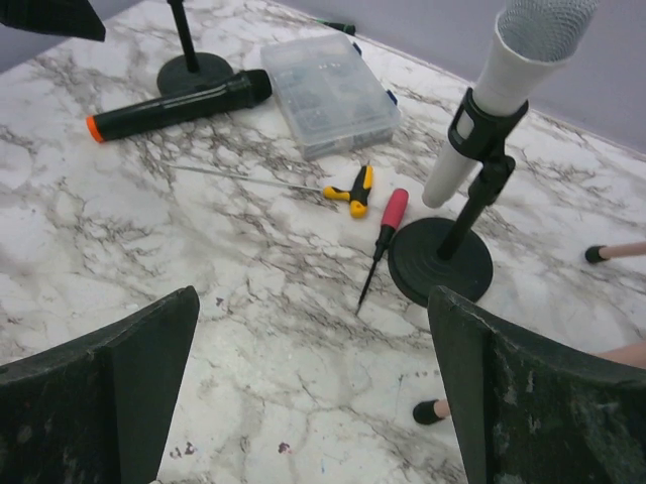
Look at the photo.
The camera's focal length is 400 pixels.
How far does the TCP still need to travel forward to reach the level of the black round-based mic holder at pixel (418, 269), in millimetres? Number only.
164
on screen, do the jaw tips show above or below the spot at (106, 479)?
above
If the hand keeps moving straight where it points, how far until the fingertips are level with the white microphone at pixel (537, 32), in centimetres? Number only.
13.9
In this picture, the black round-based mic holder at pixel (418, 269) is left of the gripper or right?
right
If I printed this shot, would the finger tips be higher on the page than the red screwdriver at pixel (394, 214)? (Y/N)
N
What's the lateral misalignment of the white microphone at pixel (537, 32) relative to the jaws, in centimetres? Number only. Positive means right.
11.9
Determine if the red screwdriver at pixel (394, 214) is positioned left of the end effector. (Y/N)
N
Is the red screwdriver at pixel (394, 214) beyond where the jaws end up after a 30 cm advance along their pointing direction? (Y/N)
N
